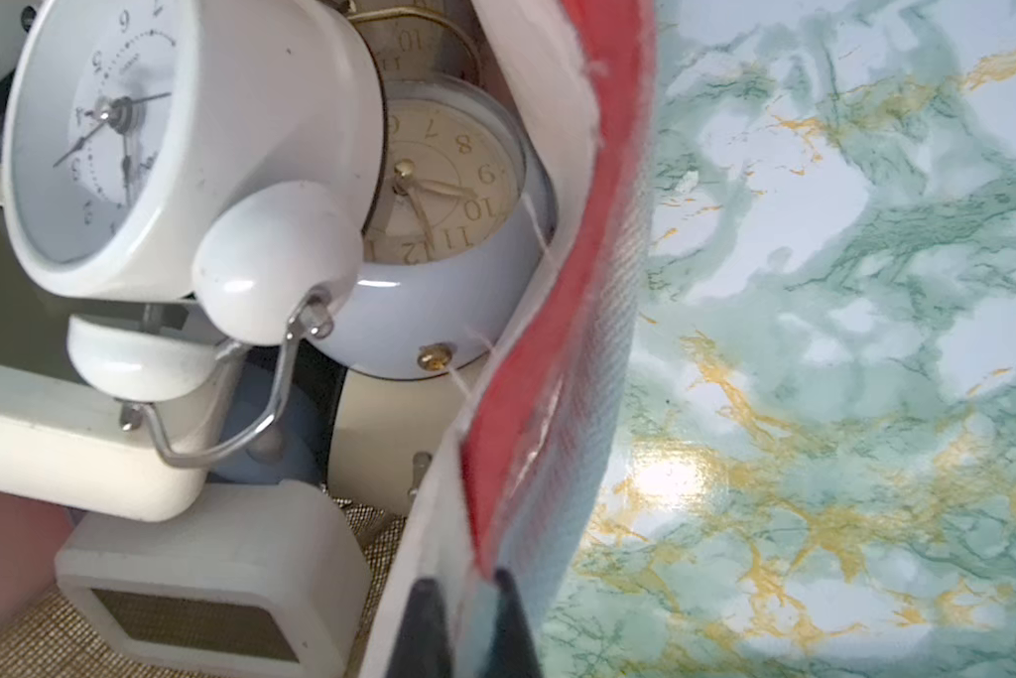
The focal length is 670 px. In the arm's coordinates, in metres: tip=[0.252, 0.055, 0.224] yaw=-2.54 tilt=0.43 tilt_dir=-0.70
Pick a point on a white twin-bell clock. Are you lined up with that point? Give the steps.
White twin-bell clock: at (163, 107)
Going straight down, the gripper lands at: (475, 331)
Error right in the picture ≈ -0.055 m
Error up in the picture ≈ 0.072 m
Picture right, in the arm's axes = (cos(yaw), sin(yaw)) = (cos(-2.54), sin(-2.54)) = (-0.824, -0.566)
Picture up, in the arm's axes = (-sin(yaw), cos(yaw)) = (0.566, -0.824)
Move = error right · picture right + error up · picture up = -0.055 · (-0.824, -0.566) + 0.072 · (0.566, -0.824) = (0.086, -0.028) m
Goal = tip + move = (0.252, 0.055) + (0.086, -0.028) = (0.338, 0.027) m
Length of the move = √(0.086² + (-0.028)²) = 0.090 m
Lined up (within 0.02 m)? 0.090 ≥ 0.02, so no
